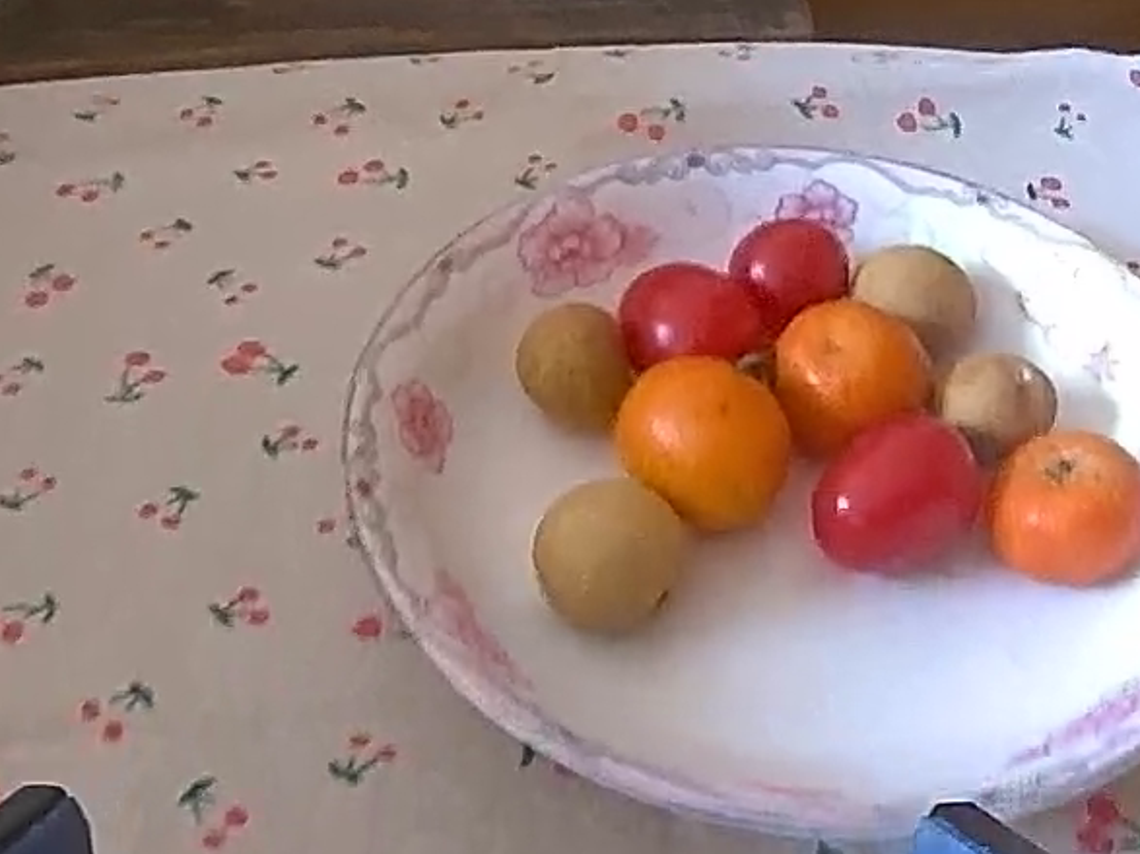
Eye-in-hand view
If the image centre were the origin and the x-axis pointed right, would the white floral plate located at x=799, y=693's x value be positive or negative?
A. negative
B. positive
B. positive
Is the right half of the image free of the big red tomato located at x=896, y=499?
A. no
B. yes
A. no
